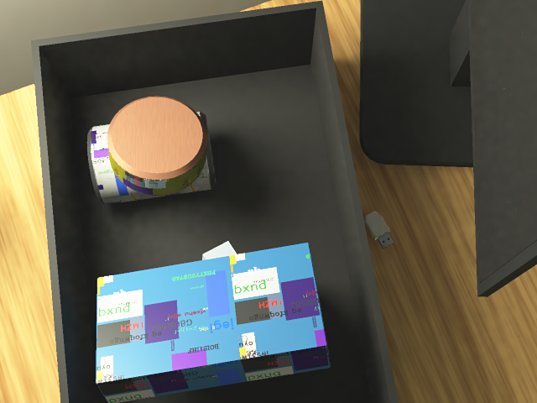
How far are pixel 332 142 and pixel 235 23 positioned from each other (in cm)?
13.9

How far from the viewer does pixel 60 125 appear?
0.786m

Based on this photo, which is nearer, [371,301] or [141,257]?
[371,301]

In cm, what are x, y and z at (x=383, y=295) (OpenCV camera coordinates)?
(10.9, 9.0, 79.8)

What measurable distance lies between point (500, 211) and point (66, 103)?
1.456 ft

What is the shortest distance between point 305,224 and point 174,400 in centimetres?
20.6

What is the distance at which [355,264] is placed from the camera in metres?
0.741

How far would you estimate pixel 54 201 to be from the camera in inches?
28.02

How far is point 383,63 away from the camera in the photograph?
33.60 inches

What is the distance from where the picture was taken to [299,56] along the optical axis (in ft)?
2.754

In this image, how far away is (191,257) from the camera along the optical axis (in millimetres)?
806

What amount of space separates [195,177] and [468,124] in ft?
0.945

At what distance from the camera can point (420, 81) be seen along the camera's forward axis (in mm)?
848

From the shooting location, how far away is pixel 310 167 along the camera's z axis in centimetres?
83.1

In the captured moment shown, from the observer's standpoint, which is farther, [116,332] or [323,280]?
[323,280]

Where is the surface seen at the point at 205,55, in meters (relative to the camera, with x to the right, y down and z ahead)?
(-0.060, -0.139, 0.806)

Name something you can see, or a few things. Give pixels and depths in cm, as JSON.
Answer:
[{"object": "box", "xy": [209, 324], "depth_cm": 65.6}, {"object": "plug", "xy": [378, 229], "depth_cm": 80.7}]

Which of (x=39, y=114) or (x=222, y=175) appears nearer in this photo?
(x=39, y=114)
